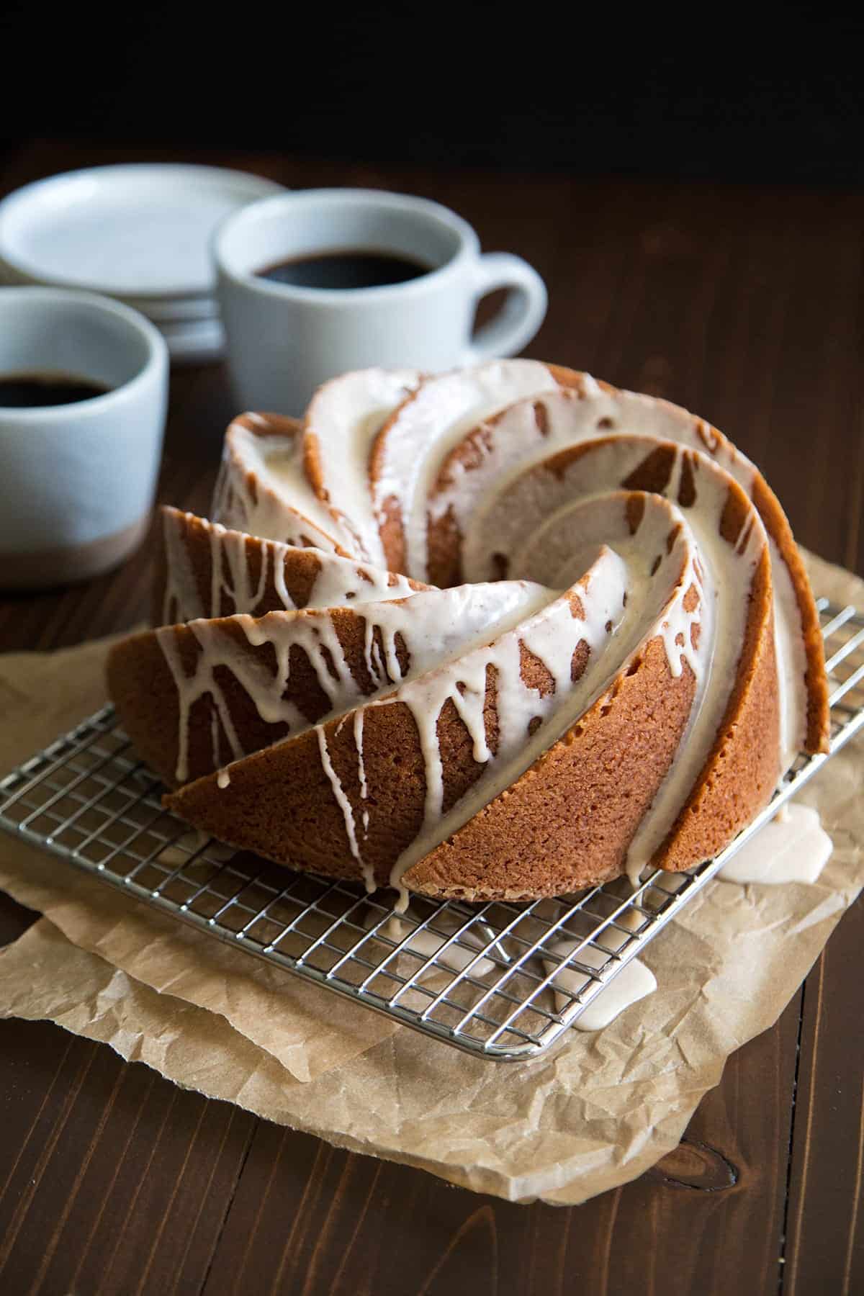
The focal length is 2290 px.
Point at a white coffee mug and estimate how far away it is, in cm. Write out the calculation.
Location: (359, 317)
Endpoints: (219, 301), (543, 285)
Size in the image = √((543 - 219)² + (301 - 285)²) = 324 px
Real size ≈ 12.0 cm
Depth = focal length · real size / size in the image = 2290 · 12.0 / 324 = 84.8 cm
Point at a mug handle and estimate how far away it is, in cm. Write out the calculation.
Location: (512, 310)
Endpoints: (496, 356), (515, 257)
Size in the image = √((515 - 496)² + (356 - 257)²) = 101 px
Real size ≈ 3.9 cm
Depth = focal length · real size / size in the image = 2290 · 3.9 / 101 = 88.4 cm
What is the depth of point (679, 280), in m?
1.000
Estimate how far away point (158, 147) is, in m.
1.146
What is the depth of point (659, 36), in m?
1.053
